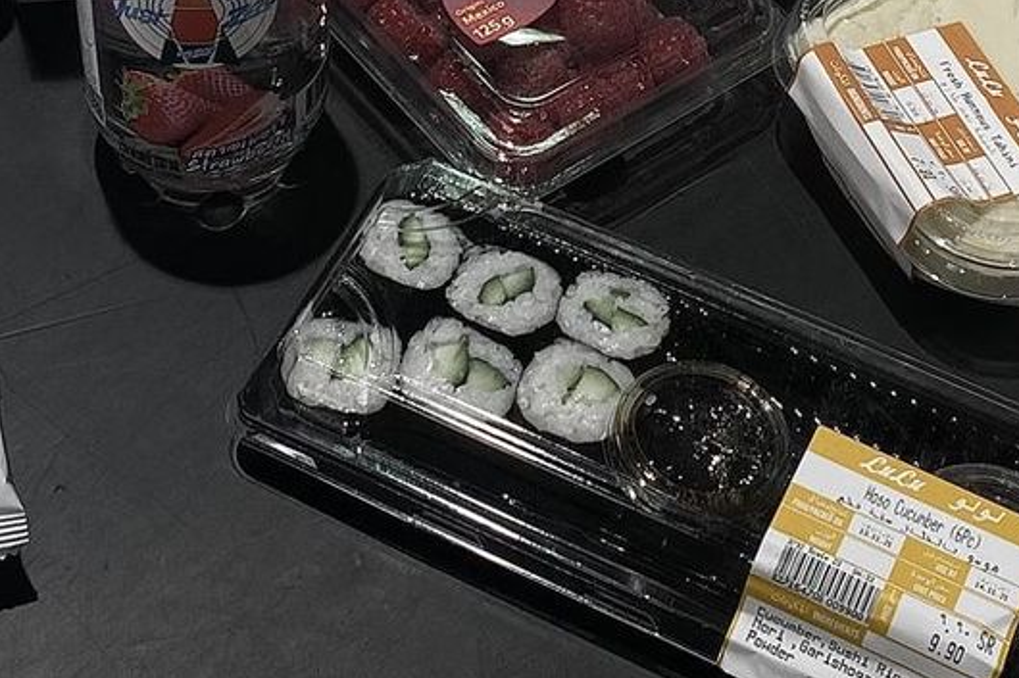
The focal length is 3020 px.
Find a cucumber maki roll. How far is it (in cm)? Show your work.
Pixel: (506, 290)
Edge pixels: (452, 283), (556, 298)
Size in the image = √((556 − 452)² + (298 − 283)²) = 105 px
Physical size ≈ 2.7 cm
Depth = focal length × physical size / size in the image = 3020 × 2.7 / 105 = 77.7 cm
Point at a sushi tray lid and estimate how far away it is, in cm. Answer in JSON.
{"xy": [723, 479], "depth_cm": 74.9}
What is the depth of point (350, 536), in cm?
77.1
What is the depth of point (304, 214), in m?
0.831
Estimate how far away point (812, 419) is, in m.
0.763
